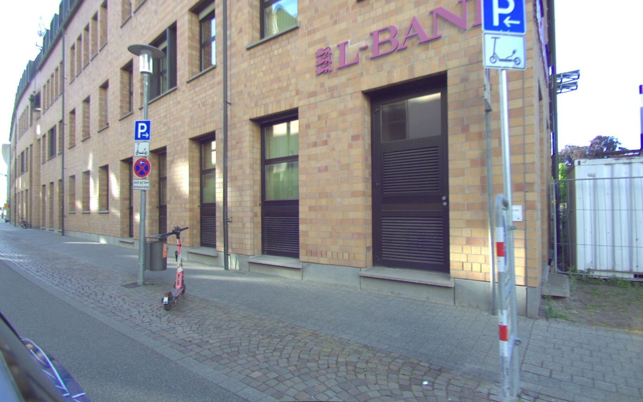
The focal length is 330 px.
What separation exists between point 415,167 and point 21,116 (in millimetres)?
43398

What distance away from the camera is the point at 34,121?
1106 inches

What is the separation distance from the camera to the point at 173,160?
10.4 metres

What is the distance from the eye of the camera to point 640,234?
6.12 m

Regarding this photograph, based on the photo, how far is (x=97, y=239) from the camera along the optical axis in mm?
15869

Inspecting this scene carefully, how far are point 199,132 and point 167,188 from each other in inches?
96.4

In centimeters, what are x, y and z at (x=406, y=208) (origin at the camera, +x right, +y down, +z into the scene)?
(158, 15, 584)

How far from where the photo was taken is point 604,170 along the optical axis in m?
6.42

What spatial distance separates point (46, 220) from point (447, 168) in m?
29.2

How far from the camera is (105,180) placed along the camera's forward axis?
16.1 metres

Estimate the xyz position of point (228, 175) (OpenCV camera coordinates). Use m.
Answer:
(-2.17, -0.60, 8.28)

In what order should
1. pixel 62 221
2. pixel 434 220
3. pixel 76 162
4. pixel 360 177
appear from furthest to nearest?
pixel 62 221 → pixel 76 162 → pixel 360 177 → pixel 434 220

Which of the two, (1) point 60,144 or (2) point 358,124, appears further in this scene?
(1) point 60,144

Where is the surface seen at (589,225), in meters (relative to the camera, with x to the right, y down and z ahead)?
(5.33, 0.49, 6.51)

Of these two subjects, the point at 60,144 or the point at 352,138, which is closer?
the point at 352,138

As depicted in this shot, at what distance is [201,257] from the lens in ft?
30.2

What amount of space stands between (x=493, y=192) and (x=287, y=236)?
4315 millimetres

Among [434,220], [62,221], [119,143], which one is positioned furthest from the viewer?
[62,221]

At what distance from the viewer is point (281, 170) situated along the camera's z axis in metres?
8.01

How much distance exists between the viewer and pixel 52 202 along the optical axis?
79.2ft

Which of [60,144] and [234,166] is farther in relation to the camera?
[60,144]

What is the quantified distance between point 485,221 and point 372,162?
227 cm

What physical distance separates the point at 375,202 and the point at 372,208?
0.12m
